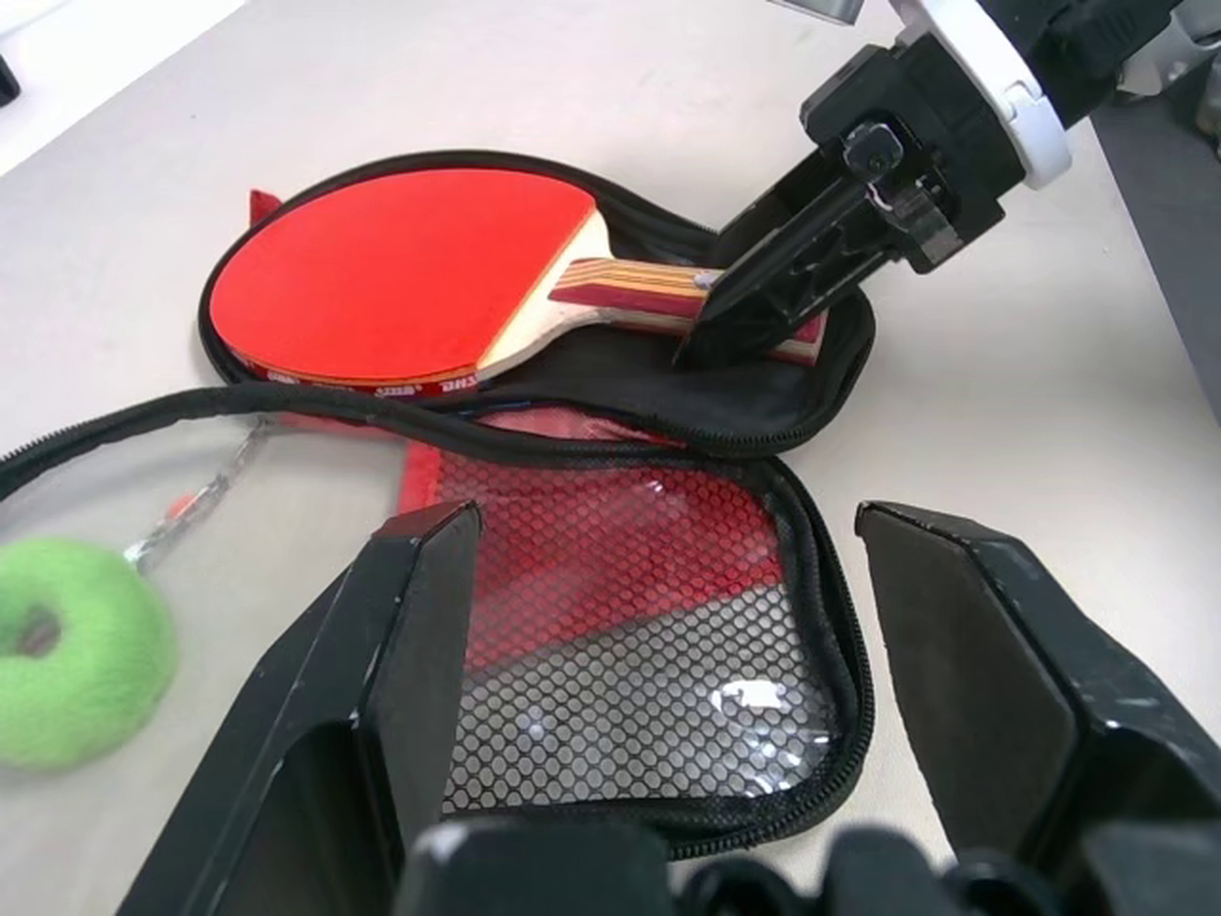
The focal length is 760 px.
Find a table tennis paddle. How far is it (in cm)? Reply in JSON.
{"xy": [409, 285], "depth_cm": 27.6}
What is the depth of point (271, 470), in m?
0.23
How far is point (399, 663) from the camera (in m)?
0.07
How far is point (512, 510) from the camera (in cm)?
21.2
